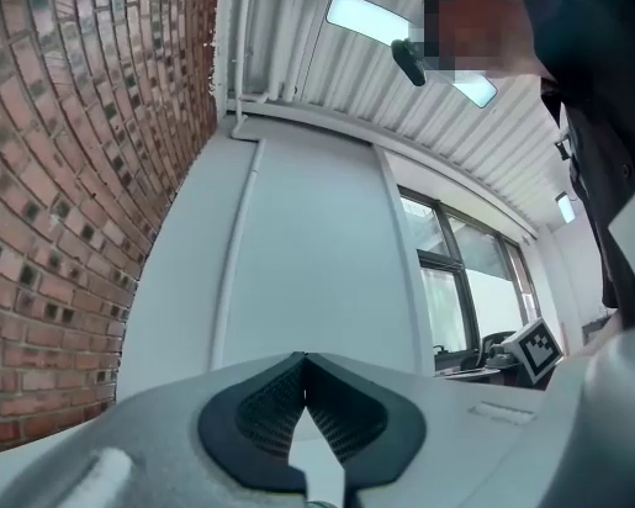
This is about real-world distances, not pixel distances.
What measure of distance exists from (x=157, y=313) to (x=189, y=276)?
7.77 inches

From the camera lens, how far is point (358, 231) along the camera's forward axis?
1023 mm

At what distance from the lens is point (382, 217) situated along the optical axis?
1.143m

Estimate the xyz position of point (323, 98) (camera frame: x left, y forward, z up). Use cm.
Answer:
(-7.9, 137.3, 136.3)

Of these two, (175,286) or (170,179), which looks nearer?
(175,286)

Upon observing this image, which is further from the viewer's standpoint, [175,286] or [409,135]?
[409,135]

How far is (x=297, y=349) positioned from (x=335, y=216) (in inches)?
27.68

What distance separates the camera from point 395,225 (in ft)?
3.769

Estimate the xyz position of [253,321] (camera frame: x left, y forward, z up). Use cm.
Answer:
(24.4, 66.0, -25.8)

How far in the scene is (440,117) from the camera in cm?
142.8

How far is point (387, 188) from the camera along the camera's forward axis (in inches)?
50.79

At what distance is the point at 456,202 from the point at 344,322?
224.0 cm

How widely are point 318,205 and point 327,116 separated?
930 mm

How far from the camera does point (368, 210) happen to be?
113.0 cm

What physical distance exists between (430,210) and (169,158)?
2.370 metres

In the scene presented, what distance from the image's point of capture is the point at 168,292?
0.598 metres

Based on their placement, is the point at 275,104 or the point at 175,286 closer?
the point at 175,286

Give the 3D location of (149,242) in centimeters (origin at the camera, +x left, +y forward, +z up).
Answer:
(72.7, 63.2, 6.0)

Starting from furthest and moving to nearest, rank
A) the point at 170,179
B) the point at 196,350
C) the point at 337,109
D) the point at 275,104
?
the point at 337,109 > the point at 275,104 > the point at 170,179 > the point at 196,350

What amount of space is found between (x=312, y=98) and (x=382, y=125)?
0.703 m

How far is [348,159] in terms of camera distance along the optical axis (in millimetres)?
1339

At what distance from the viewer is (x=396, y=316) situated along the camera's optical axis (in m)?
0.854

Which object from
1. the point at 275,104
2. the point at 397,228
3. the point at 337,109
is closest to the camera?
the point at 397,228
